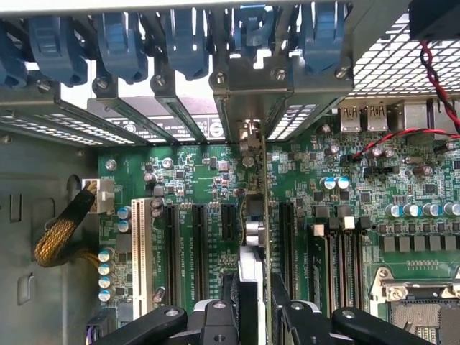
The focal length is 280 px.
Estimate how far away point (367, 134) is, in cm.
20.2
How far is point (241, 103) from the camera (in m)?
0.107
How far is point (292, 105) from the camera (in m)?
0.110
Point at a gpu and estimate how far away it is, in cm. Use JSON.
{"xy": [256, 215], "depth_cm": 14.6}
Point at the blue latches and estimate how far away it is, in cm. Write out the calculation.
Location: (187, 42)
Edge pixels: (166, 46), (206, 42)
Size in pixels = √((206 − 166)² + (46 − 42)²) = 40 px
Actual size ≈ 1.2 cm
Distance from the camera = focal length × actual size / size in pixels = 280 × 1.2 / 40 = 8.4 cm
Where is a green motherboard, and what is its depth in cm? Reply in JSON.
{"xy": [201, 164], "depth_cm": 20.7}
